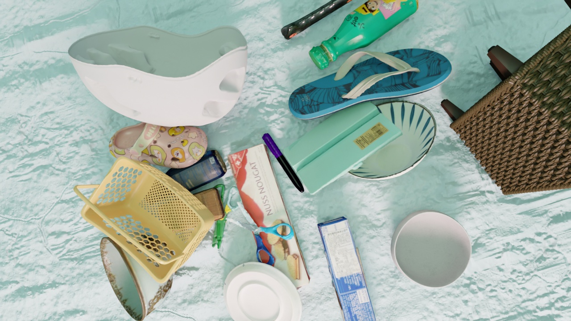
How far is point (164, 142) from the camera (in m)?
0.712
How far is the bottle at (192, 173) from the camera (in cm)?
77.3
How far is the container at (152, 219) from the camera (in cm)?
65.3
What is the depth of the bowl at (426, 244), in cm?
73.4
